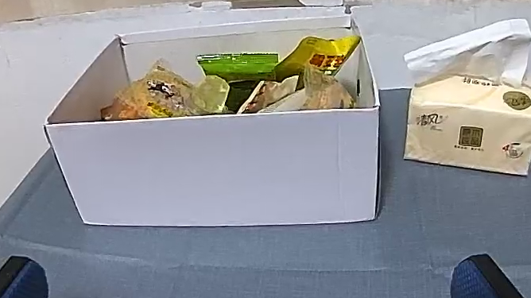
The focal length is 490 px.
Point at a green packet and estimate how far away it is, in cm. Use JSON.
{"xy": [238, 63], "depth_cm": 48.3}
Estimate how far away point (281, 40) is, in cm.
55.7
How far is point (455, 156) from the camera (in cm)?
45.9
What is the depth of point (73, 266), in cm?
42.1
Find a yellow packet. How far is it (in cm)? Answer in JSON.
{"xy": [317, 53], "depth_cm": 47.2}
